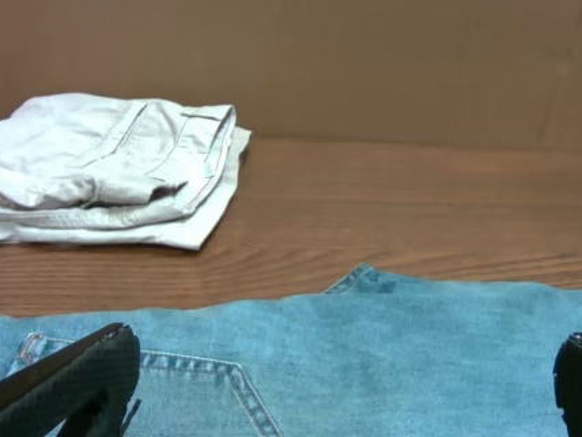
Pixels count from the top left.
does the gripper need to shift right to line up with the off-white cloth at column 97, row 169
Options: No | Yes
No
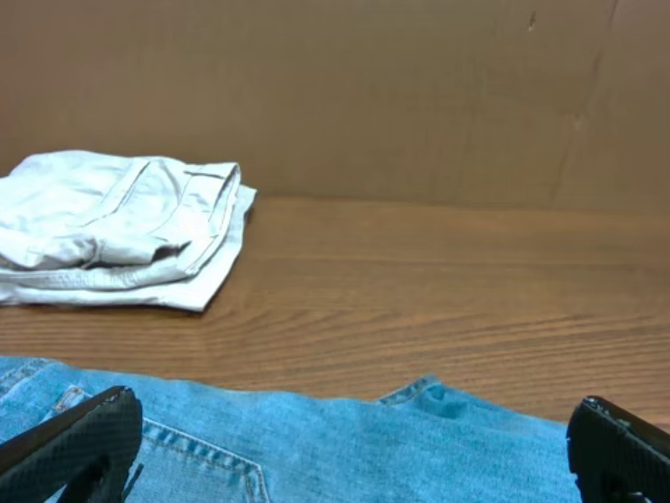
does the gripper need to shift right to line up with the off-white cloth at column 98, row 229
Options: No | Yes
No
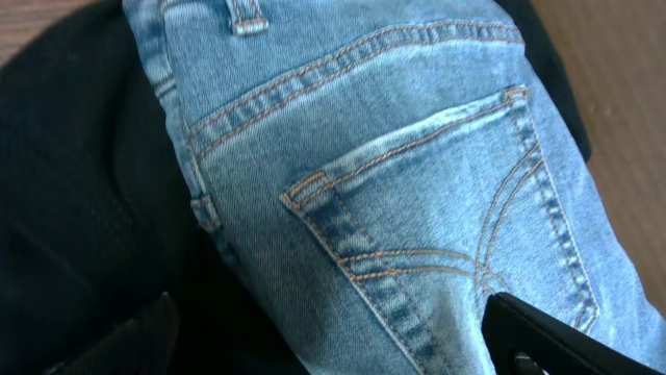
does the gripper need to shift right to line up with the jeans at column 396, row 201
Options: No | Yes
Yes
